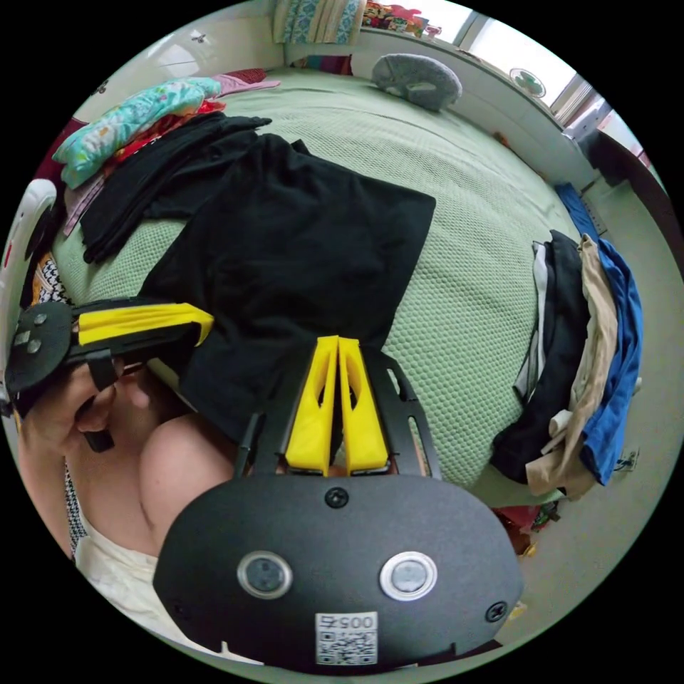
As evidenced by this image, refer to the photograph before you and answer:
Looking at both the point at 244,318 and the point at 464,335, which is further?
the point at 464,335

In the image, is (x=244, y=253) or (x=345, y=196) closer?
(x=244, y=253)

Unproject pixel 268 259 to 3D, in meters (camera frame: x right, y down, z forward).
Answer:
(-0.071, -0.078, 0.166)

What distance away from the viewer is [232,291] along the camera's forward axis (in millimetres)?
156

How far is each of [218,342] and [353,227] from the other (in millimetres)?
172

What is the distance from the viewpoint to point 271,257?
0.548ft

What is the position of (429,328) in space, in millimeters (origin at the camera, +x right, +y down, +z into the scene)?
(83, -16, 184)

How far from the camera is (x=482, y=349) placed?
186 millimetres

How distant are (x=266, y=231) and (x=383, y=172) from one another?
200 millimetres

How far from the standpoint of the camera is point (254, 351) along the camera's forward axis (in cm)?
15.3

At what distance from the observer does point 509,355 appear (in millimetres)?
189

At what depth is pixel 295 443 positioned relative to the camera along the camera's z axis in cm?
6.3

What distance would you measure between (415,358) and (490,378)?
0.315 feet

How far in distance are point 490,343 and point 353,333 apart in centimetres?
15.9

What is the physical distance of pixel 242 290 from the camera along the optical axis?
157mm

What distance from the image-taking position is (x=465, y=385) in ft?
0.574

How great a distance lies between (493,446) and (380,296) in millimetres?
204

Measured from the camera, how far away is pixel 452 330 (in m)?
0.187

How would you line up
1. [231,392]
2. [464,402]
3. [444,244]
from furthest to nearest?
[444,244] > [464,402] > [231,392]

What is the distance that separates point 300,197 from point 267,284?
0.376 feet

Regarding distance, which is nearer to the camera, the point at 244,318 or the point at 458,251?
the point at 244,318

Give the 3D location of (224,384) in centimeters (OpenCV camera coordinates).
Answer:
(-9.9, 3.3, 14.4)

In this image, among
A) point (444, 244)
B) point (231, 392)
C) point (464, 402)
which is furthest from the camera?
point (444, 244)
